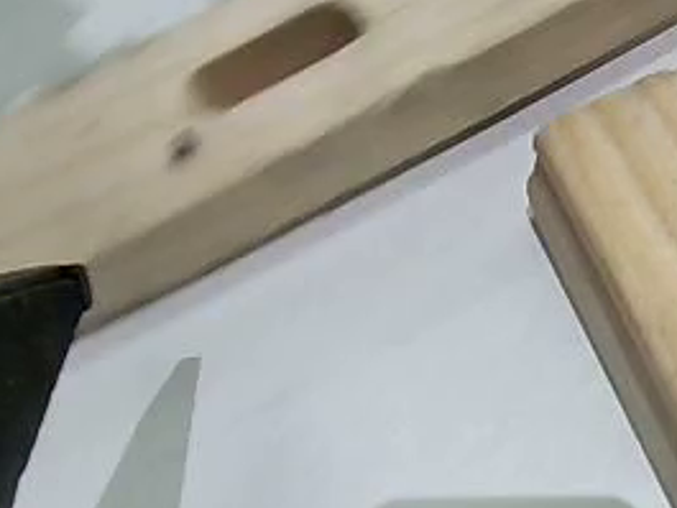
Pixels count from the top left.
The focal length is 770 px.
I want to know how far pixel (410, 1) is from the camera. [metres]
0.126 metres from the camera.
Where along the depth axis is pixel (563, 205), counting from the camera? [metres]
I'd estimate 0.106 metres.
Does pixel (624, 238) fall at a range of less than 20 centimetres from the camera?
yes
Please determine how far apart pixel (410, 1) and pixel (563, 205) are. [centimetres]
~4.4 centimetres
